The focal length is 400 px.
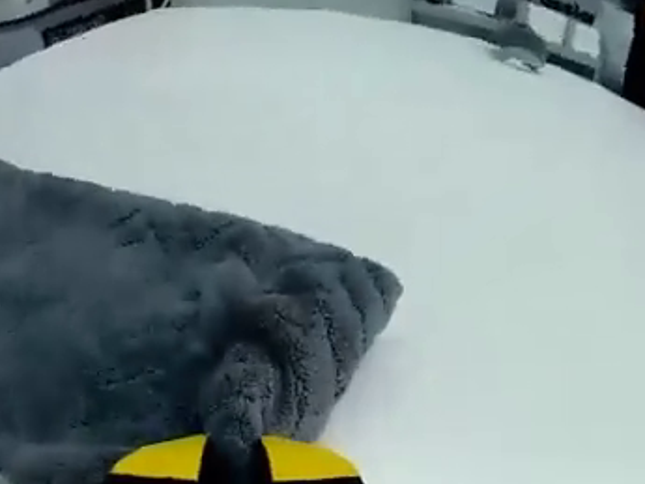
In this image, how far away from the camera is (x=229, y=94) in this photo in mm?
408

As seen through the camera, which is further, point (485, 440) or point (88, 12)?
point (88, 12)

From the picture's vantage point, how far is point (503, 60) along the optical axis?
69.5 cm

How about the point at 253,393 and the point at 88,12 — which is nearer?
the point at 253,393

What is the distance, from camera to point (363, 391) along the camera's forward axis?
168 millimetres

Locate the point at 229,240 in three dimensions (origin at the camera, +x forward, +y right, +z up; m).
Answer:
(0.180, -0.043, 0.001)

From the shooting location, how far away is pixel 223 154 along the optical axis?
30.6 centimetres

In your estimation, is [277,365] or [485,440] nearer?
[277,365]

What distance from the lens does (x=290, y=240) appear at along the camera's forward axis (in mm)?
181

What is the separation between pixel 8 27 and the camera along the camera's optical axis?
57.27 inches

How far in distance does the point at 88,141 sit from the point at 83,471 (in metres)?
0.318

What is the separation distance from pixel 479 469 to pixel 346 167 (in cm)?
22.9

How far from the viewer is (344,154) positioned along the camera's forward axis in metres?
0.320

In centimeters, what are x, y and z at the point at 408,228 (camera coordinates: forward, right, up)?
(25.4, 5.7, 0.8)

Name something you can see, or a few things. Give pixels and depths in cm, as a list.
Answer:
- towel (85, 299): 15.8 cm

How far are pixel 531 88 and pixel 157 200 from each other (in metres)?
0.629

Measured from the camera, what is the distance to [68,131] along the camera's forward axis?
1.092ft

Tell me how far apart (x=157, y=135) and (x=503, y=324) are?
0.314 meters
